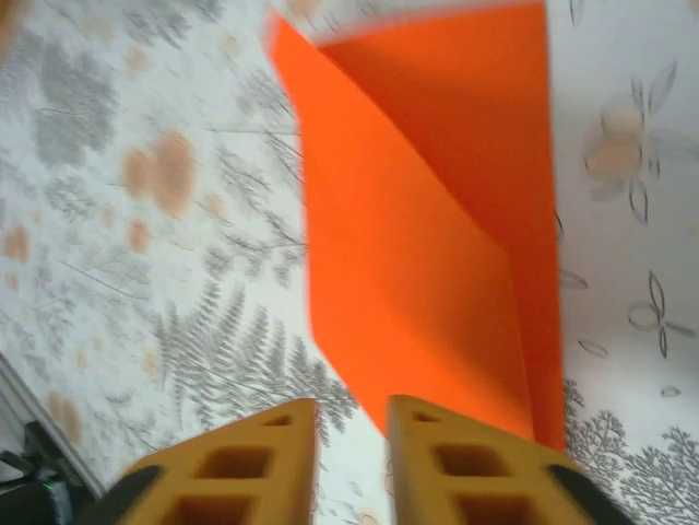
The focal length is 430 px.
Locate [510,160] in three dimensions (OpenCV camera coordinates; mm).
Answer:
(47, -30, 127)

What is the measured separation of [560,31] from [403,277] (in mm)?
85

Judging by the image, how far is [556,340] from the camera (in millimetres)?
123

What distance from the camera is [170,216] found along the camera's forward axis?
246 mm

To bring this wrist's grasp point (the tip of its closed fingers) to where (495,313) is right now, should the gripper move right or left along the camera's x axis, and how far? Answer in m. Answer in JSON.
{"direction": "right", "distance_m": 0.043}

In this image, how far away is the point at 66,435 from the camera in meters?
0.381

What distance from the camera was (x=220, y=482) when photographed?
0.198 ft

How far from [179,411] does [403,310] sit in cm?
17.6

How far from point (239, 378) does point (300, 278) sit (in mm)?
70

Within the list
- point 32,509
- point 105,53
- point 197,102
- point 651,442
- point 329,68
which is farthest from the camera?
point 32,509

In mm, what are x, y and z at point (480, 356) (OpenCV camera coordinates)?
(40, 29, 134)

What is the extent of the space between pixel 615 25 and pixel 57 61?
383 mm

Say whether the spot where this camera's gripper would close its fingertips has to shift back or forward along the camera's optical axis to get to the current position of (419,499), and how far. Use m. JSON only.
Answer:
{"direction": "back", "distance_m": 0.037}

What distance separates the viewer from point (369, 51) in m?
0.154

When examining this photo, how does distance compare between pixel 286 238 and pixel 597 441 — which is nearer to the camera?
pixel 597 441

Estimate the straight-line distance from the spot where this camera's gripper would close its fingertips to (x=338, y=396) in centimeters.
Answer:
8.7

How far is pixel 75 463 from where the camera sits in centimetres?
37.0

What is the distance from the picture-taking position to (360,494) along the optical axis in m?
0.174

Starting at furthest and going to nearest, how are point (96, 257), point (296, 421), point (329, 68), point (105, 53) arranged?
point (96, 257), point (105, 53), point (329, 68), point (296, 421)

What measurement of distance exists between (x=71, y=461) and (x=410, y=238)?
0.400 metres

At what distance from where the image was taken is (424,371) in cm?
15.0

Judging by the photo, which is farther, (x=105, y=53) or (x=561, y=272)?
(x=105, y=53)

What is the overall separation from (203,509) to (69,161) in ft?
1.161

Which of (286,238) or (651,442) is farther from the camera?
(286,238)

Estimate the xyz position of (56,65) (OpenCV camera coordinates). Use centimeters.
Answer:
(-23.1, -15.4, 33.4)

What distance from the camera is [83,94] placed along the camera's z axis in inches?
12.10

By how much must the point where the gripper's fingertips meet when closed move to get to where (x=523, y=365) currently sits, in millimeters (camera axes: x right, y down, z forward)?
(51, -3, 33)
